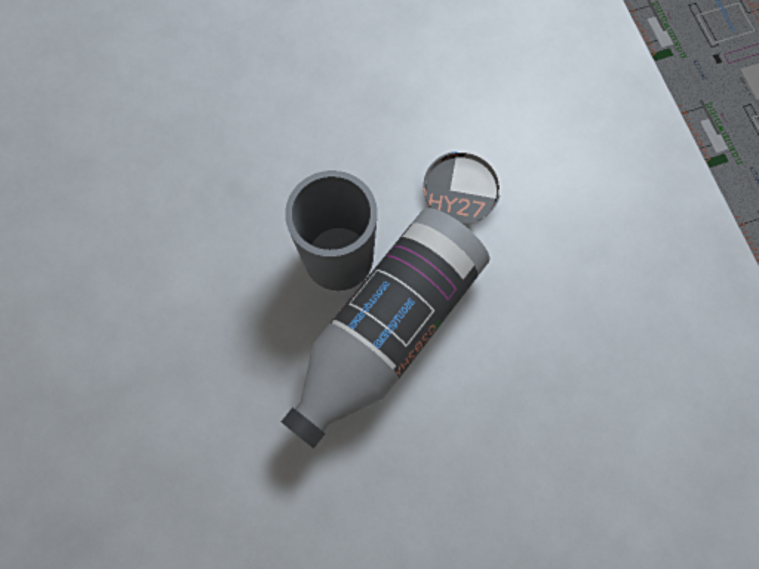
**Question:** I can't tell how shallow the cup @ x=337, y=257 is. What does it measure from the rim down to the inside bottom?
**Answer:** 9.0 cm

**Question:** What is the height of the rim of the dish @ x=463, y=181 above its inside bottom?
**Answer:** 0.7 cm

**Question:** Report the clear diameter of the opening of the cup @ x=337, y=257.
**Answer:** 5.3 cm

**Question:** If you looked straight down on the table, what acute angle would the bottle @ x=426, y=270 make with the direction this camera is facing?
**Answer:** 38°

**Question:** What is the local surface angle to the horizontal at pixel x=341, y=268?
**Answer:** 88°

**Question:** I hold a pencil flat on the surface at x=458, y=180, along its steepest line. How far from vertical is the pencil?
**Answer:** 90°

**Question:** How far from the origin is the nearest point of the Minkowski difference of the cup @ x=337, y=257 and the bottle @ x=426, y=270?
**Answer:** 0.6 cm

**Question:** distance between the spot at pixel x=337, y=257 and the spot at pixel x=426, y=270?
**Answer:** 6.7 cm

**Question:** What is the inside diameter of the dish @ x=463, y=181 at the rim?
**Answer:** 6.0 cm

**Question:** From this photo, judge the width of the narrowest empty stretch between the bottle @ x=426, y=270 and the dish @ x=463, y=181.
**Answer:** 1.6 cm

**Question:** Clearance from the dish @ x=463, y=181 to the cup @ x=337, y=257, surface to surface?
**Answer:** 5.5 cm

